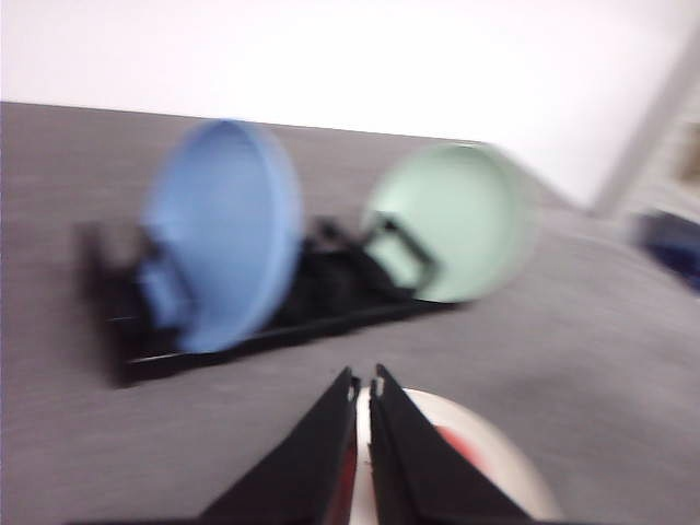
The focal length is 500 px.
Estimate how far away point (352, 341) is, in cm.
51.9
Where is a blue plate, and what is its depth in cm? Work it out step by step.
Position in the image: (222, 216)
Edge pixels: (215, 350), (227, 121)
Size in pixels = √((227 − 215)² + (350 − 121)²) = 229 px
Actual size ≈ 19.7 cm
Depth = focal length × actual size ÷ size in pixels = 500 × 19.7 ÷ 229 = 43.0 cm
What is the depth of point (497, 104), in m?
1.171
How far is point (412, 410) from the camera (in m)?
0.097
